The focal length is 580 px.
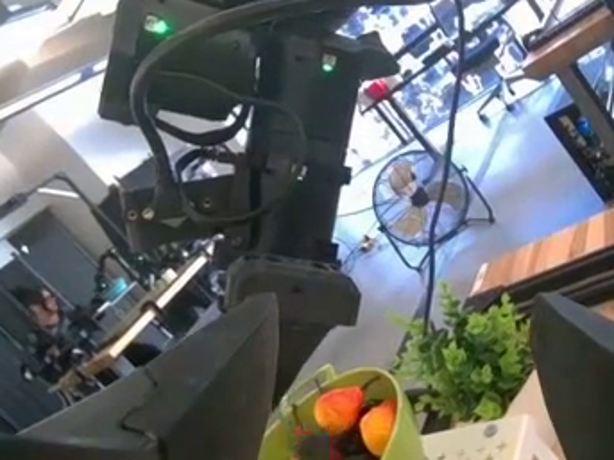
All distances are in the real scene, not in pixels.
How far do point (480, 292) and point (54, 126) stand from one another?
4699mm

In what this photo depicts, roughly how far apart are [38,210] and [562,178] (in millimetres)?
3570

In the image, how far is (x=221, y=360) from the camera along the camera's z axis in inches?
3.03

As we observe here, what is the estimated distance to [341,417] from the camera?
35.7 centimetres

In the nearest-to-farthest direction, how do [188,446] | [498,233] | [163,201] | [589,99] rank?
[188,446] → [163,201] → [589,99] → [498,233]

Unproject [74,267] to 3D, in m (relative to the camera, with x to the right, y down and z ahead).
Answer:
(-1.706, 0.276, 4.462)

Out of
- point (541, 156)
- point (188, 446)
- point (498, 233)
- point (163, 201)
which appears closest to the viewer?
point (188, 446)

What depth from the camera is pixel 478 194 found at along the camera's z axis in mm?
3400

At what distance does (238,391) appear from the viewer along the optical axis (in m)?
0.08

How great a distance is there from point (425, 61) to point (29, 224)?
3.21m

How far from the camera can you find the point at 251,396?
87mm

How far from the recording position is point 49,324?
367.9 cm

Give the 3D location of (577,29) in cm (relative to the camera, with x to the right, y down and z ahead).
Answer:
(82.2, -61.0, 167.4)

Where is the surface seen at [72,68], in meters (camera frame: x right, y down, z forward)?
(-1.817, -1.261, 4.672)

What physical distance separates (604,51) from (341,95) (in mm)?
2524

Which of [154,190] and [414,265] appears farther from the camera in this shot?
[414,265]

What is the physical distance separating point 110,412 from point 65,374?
3.97 m

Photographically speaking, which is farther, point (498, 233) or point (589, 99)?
point (498, 233)

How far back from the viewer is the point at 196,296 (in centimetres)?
393.2

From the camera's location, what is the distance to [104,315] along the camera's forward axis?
3.67 m

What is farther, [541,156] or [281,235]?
[541,156]

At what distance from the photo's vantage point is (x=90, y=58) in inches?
188.44

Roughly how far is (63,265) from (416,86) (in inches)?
119.23
